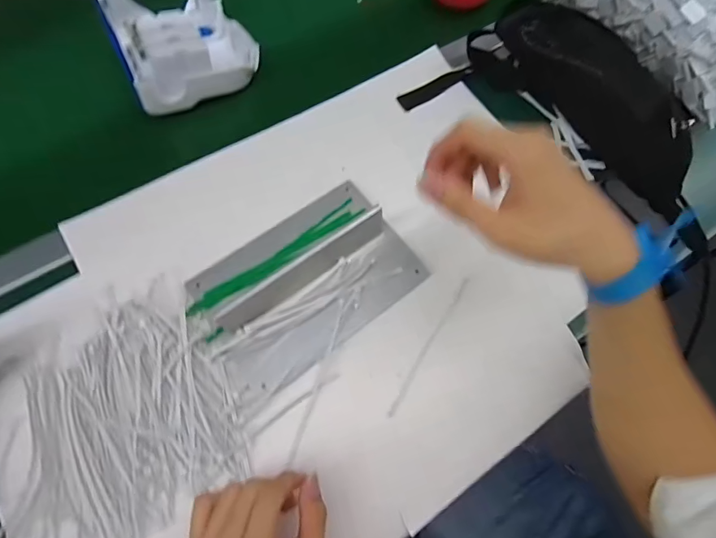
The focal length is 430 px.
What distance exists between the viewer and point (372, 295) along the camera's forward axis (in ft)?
1.38

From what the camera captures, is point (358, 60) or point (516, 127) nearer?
point (516, 127)

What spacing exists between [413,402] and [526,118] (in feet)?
1.20

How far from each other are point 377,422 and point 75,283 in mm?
324

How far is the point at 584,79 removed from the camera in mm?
456

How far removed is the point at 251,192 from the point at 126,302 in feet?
0.63

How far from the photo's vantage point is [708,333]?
4.013ft

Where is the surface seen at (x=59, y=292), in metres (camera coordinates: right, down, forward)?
(-0.280, 0.021, 0.429)

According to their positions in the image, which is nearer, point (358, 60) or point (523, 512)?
point (523, 512)

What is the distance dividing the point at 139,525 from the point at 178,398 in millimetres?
96

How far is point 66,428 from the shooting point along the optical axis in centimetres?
39.4

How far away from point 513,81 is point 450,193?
1.134ft

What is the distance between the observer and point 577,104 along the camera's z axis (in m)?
0.47

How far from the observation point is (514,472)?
465 mm

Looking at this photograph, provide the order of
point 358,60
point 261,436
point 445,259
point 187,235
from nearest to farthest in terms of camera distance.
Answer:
point 261,436 < point 445,259 < point 187,235 < point 358,60

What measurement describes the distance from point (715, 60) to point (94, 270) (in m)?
0.71

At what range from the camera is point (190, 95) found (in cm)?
50.4

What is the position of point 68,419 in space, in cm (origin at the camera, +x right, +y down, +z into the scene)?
(-24.8, 12.9, 39.6)

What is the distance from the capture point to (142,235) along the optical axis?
1.586 ft

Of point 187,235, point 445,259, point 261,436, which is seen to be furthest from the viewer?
point 187,235

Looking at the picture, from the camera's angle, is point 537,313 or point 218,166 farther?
point 218,166

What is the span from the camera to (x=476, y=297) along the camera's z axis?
0.43 metres

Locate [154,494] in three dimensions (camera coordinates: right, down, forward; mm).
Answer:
(-164, 182, 371)
